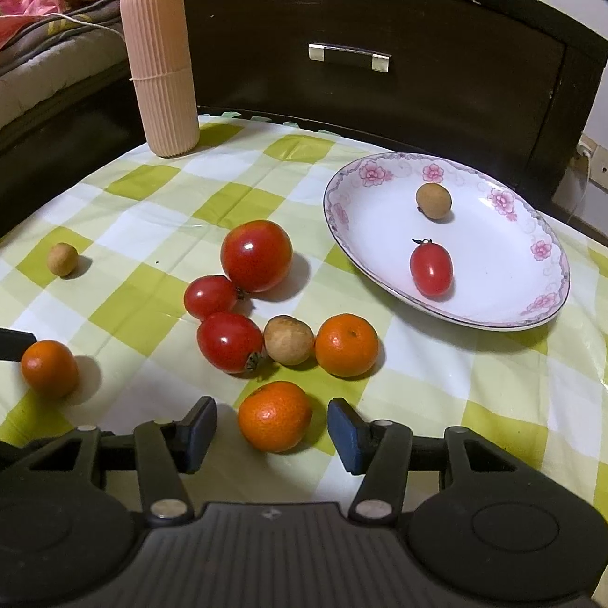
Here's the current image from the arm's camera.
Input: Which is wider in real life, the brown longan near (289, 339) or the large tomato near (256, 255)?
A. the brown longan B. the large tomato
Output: B
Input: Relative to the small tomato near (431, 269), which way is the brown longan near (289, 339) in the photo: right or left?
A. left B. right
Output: A
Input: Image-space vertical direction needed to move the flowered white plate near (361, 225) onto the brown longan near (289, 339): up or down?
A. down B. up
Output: A
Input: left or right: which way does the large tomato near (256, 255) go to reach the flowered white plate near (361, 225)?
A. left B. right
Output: B
